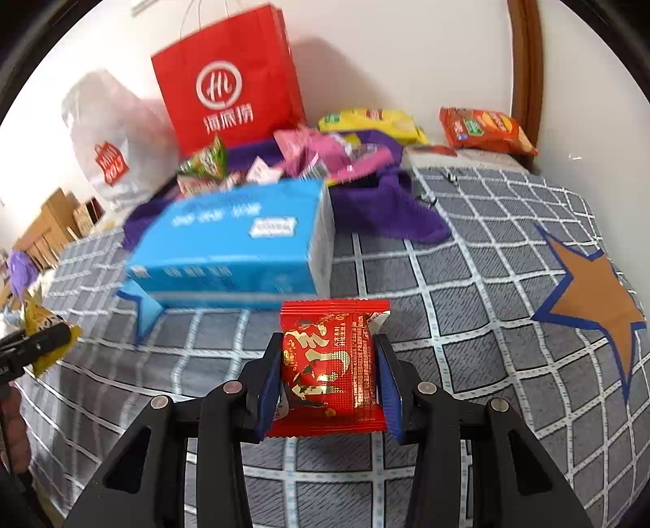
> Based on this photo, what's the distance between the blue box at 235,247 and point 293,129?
30.3 centimeters.
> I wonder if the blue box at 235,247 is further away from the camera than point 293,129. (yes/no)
No.
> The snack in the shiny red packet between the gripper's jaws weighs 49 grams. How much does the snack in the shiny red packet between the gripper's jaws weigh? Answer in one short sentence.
The snack weighs 49 grams.
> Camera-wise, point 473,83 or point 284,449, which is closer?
Point 284,449.
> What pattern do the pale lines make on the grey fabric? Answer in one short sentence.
The pale lines form a checked grid on the grey fabric.
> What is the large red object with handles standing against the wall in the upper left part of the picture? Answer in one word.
Bag
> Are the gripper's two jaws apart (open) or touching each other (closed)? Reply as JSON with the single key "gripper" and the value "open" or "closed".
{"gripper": "open"}
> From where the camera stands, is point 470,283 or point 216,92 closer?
Point 470,283.
